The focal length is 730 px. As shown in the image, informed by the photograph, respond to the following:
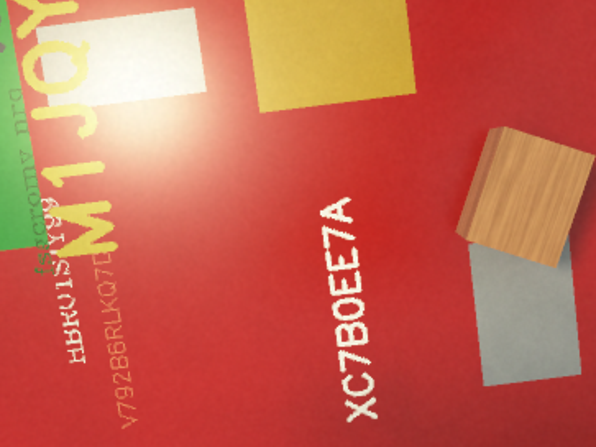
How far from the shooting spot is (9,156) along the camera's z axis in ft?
0.79

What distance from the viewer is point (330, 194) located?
0.23 m

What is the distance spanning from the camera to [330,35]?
229 mm

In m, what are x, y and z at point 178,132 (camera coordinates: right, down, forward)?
(-0.037, -0.029, 0.235)

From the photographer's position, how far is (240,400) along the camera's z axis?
0.793 feet

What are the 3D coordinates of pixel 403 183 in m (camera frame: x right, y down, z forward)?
(0.034, -0.013, 0.231)

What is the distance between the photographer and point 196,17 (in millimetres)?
232

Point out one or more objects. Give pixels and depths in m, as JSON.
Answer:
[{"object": "block", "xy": [524, 196], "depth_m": 0.206}]

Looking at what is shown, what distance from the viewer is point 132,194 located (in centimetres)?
23.8

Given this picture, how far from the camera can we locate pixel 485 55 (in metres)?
0.23

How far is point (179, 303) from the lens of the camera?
0.788 feet
